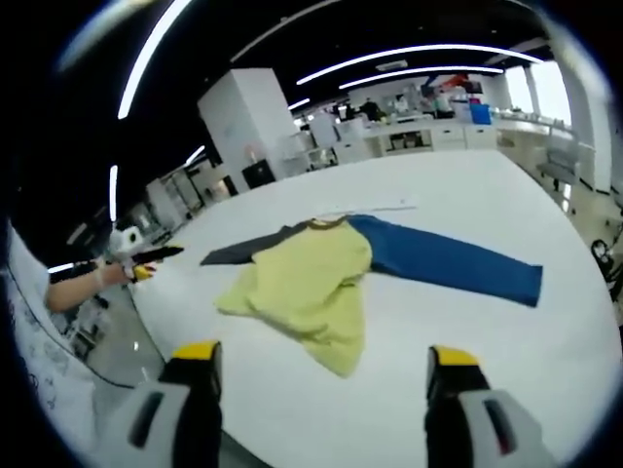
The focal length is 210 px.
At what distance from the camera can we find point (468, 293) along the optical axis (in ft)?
0.771

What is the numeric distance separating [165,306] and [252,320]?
1.373 ft

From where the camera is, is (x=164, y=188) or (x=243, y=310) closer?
(x=243, y=310)

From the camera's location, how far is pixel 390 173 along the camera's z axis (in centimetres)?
73.5

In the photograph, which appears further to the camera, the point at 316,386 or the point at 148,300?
the point at 148,300

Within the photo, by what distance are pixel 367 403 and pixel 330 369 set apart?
0.222ft

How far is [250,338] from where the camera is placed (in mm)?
314

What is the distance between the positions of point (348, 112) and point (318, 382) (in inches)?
232.43

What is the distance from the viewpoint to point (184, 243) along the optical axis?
105.8 cm

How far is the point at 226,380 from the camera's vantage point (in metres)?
0.253

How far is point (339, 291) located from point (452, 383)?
0.893 feet

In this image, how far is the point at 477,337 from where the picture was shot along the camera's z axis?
0.182m

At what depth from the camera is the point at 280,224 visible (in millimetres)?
671

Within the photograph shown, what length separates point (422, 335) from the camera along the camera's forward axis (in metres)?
0.221

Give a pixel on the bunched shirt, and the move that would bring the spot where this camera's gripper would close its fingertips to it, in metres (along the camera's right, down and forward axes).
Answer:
[311,283], offset (-0.029, 0.003, 0.246)

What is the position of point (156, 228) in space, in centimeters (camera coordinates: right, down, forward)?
(-457.1, -63.2, 426.1)

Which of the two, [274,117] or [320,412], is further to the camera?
[274,117]

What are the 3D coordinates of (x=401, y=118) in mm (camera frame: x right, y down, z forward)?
(2047, -3416, 4159)
